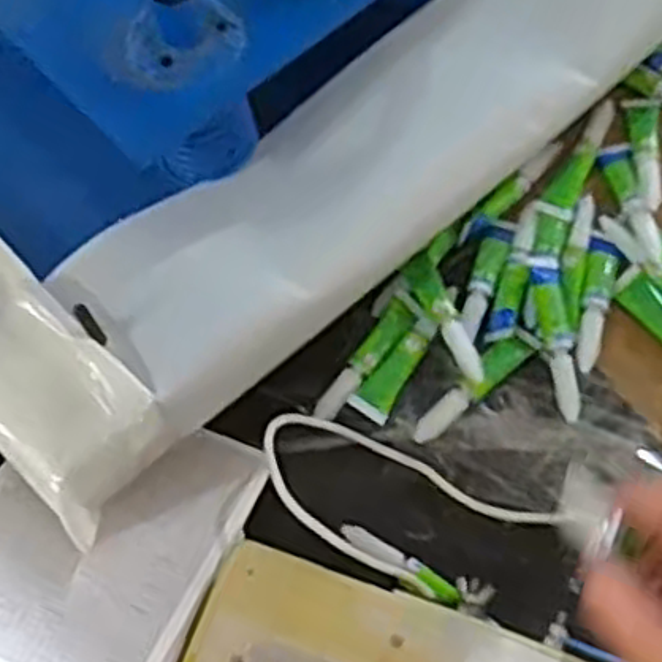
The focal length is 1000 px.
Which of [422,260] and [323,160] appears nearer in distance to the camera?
[323,160]

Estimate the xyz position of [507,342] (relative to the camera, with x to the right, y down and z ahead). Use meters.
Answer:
(0.088, 0.006, 0.499)

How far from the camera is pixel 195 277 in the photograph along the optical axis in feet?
1.414

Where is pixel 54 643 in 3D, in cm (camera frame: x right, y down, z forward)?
(-11.3, 12.8, 41.1)

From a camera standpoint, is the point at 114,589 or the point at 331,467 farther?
the point at 331,467

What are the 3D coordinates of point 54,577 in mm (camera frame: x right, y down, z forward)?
(-119, 106, 433)

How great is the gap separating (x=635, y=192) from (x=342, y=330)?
0.169m

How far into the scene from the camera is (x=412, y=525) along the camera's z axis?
473 millimetres

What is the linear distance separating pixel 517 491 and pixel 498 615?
59mm

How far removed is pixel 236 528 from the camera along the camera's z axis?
462 mm

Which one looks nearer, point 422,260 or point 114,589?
point 114,589

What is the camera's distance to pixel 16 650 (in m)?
0.409

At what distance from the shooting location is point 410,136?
46.2 centimetres

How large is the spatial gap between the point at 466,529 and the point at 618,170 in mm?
207

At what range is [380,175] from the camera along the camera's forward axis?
0.456 metres

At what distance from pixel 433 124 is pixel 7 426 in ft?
0.770

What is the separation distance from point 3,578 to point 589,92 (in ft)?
1.156

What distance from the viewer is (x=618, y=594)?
0.357 metres

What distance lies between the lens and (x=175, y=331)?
1.397 feet

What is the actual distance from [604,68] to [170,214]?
0.223 metres

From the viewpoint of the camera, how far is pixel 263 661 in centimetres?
41.6
